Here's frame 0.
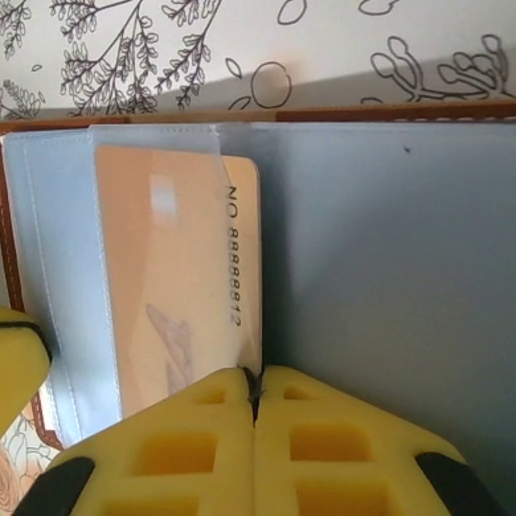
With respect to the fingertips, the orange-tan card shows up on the left side of the frame.
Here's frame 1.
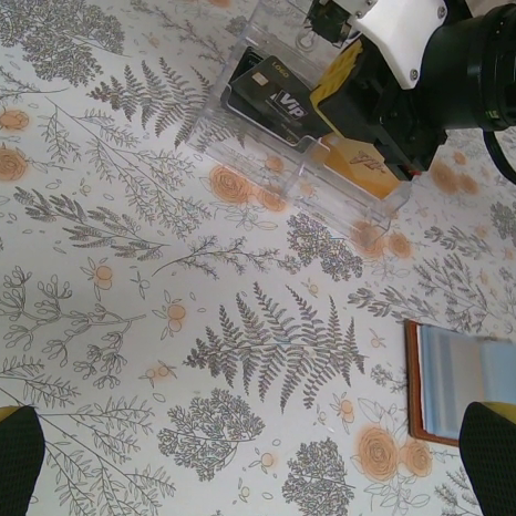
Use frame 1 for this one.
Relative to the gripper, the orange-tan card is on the right.
